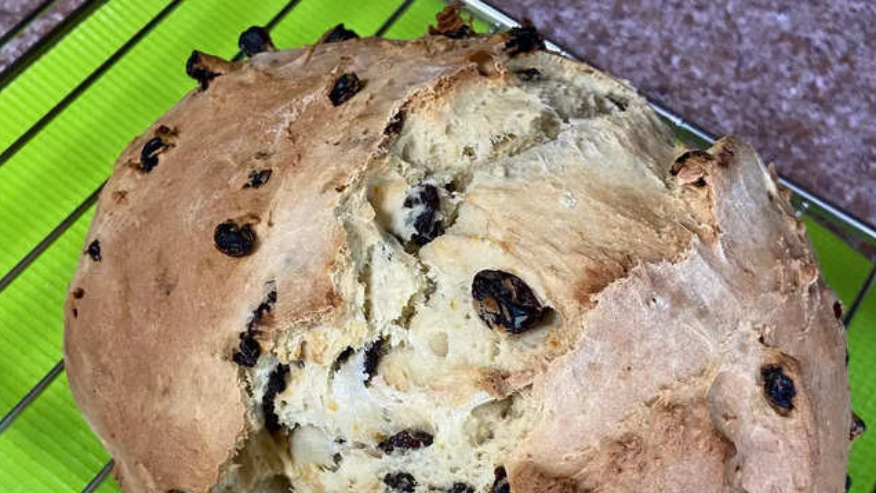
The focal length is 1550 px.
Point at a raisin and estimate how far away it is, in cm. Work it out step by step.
Pixel: (505, 301)
Opposite edges: (473, 279), (538, 323)
Size in pixels = sqrt((538 - 473)^2 + (323 - 279)^2) = 78 px
Physical size ≈ 1.8 cm
Distance from the camera = focal length * physical size / size in pixels = 1550 * 1.8 / 78 = 35.8 cm
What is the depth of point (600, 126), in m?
0.387
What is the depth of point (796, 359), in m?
0.382
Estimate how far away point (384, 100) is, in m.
0.386
